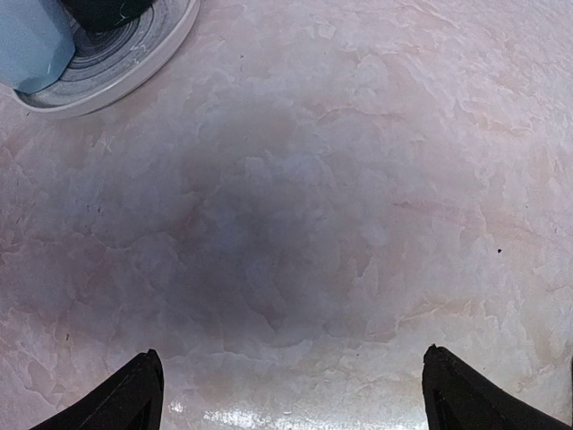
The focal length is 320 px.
What distance separates the spot at pixel 401,391 from the camera? (in cm) A rough figure will do. -> About 16 cm from the camera.
Find the real distance, not the image one, between the spot at pixel 401,391 and the spot at pixel 286,271. (in cm) A rough figure will do. -> Around 10 cm.
Let me know the depth of the spot at pixel 141,72. (in cm) A rough figure will do. -> Roughly 19 cm from the viewpoint.
